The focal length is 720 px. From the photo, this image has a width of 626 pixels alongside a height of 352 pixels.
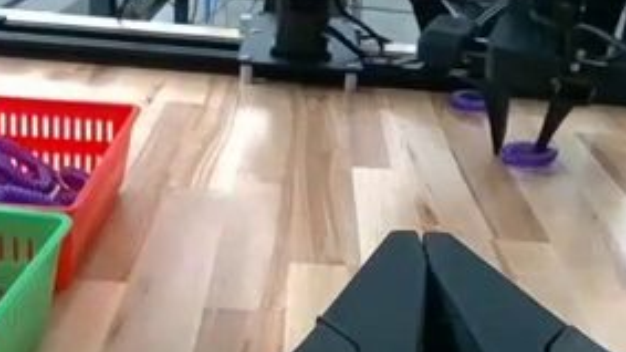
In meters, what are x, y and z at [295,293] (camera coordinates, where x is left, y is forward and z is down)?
(0.009, 0.411, 0.066)

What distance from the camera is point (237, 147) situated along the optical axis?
0.586 metres

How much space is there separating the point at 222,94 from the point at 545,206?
1.075 feet

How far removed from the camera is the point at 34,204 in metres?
0.425

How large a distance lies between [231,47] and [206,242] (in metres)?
0.385

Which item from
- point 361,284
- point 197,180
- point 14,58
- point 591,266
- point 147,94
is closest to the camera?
point 361,284

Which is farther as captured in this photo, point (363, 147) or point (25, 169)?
point (363, 147)

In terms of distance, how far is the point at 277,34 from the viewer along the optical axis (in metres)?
0.743

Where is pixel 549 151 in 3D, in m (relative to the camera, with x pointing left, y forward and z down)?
(-0.207, 0.611, -0.021)

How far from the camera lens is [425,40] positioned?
1.944ft

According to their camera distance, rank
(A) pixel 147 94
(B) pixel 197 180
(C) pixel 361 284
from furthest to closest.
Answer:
(A) pixel 147 94
(B) pixel 197 180
(C) pixel 361 284

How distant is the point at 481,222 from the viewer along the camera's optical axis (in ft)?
1.648

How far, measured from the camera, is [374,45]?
0.809 meters

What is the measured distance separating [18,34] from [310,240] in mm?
502

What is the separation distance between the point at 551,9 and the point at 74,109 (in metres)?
0.343

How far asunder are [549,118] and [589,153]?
0.094m

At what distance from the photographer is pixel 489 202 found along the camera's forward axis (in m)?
0.532

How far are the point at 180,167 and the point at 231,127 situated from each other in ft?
0.291

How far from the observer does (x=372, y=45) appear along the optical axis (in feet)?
2.648

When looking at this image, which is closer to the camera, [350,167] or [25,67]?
[350,167]

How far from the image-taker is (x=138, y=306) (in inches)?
15.30

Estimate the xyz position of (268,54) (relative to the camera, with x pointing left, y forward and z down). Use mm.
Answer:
(45, 751, -128)

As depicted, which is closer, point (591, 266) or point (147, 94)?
point (591, 266)
